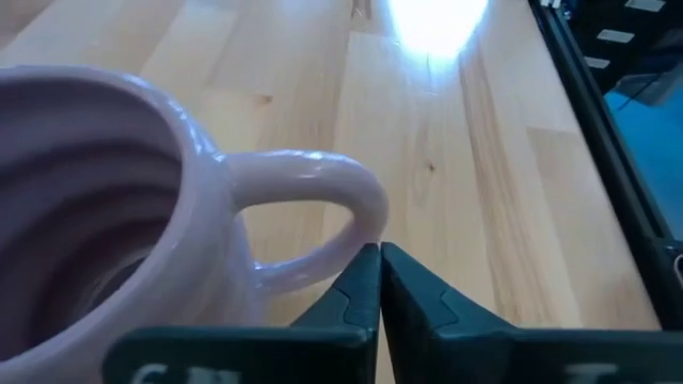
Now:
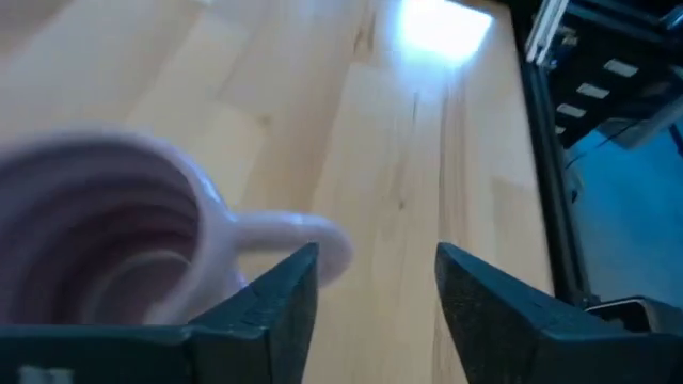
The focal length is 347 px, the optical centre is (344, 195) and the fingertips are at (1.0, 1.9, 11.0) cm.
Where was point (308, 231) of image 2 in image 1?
[330, 167]
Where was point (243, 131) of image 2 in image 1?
[241, 113]
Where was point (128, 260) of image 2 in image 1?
[126, 258]
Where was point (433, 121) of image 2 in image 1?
[451, 81]
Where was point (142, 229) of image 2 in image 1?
[134, 217]
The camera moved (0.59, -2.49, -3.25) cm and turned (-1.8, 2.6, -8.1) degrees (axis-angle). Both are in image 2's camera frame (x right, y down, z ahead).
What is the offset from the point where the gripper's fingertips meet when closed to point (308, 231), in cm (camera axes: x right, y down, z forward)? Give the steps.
Same point in image 1: (330, 167)
Lens distortion: small
Corrected for the turn = (330, 167) rotated by (1.8, -2.6, 8.1) degrees = (319, 153)
Shift in y = 153 - 231 = -78 px
Pixels from centre = 153 - 195 = -42 px
Depth = (focal length * move down - pixels from centre * move ahead) / shift = (347 * (-2.49) - (-42) * (-3.25)) / (-78) = (-864.03 - 136.5) / (-78) = -1000.53 / (-78) = 12.8 cm
Right of the camera = (x - centre x) * depth / focal length = (308 - 344) * 12.8 / 347 = -1.3 cm
Down from the camera = (y - centre y) * depth / focal length = (231 - 195) * 12.8 / 347 = 1.3 cm
From the fingertips = (right, down, depth) - fingertips = (-1.3, 1.3, 12.8) - (1.0, 1.9, 11.0) = (-2.3, -0.6, 1.8) cm
Would closing now pinch that exact spot? no
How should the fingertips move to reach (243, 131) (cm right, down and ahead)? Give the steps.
Same point in image 1: (241, 113)
Lens distortion: small
Corrected for the turn = (241, 113) rotated by (1.8, -2.6, 8.1) degrees = (236, 85)
Shift in y = 85 - 131 = -46 px
Pixels from centre = 85 - 195 = -110 px
Depth = (focal length * move down - pixels from centre * move ahead) / shift = (347 * (-2.49) - (-110) * (-3.25)) / (-46) = (-864.03 - 357.5) / (-46) = -1221.53 / (-46) = 26.6 cm
Right of the camera = (x - centre x) * depth / focal length = (243 - 344) * 26.6 / 347 = -7.7 cm
Down from the camera = (y - centre y) * depth / focal length = (131 - 195) * 26.6 / 347 = -4.9 cm
From the fingertips = (right, down, depth) - fingertips = (-7.7, -4.9, 26.6) - (1.0, 1.9, 11.0) = (-8.7, -6.8, 15.6) cm
Would closing now pinch that exact spot? no
